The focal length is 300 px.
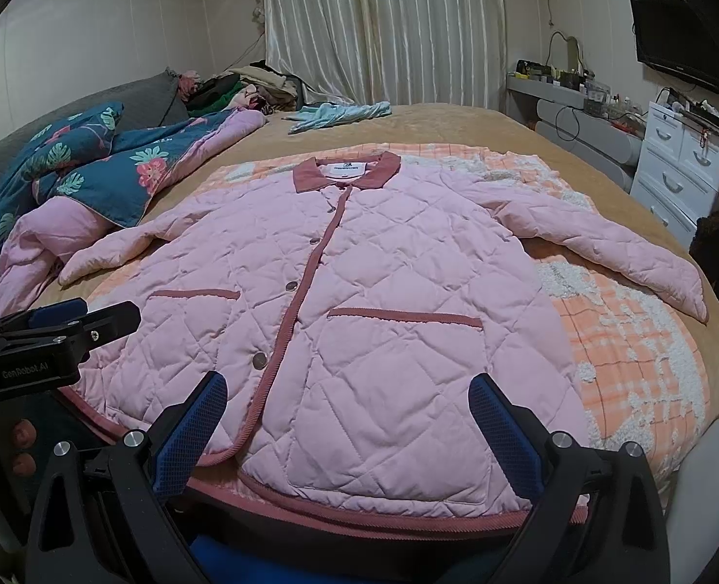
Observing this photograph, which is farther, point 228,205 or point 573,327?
point 228,205

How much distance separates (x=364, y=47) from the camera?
6.611ft

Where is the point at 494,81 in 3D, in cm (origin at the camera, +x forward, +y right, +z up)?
(208.5, 129.5, 198.1)

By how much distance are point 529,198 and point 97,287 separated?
0.800 metres

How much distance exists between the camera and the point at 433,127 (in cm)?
100.0

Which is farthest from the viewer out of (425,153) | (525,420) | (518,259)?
(425,153)

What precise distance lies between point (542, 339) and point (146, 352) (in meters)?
0.385

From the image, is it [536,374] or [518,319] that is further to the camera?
[518,319]

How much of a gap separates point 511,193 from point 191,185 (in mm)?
868

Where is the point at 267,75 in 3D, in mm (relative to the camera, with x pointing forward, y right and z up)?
(1905, -743, 1799)

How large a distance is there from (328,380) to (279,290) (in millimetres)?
126

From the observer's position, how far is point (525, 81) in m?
1.793

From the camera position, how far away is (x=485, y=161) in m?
0.637

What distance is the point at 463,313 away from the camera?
0.867 feet

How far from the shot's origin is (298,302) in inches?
11.52

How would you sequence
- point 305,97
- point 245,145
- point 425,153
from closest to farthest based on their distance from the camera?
1. point 425,153
2. point 245,145
3. point 305,97

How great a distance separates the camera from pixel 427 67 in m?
2.110

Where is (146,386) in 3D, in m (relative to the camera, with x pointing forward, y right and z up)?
(0.225, -0.206, -0.092)

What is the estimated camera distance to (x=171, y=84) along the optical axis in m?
1.465

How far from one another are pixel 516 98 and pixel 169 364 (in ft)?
10.589

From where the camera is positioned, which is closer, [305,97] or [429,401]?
[429,401]

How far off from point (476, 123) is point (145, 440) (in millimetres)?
1388

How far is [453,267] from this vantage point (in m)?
0.321
